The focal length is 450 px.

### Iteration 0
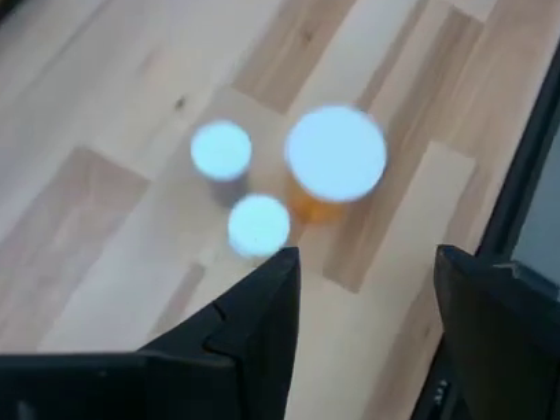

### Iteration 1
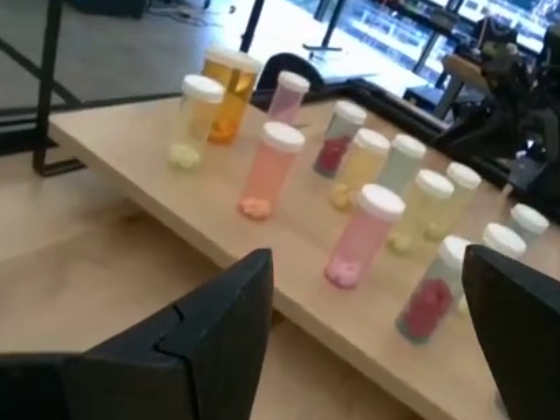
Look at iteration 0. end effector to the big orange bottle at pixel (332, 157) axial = 9.6 cm
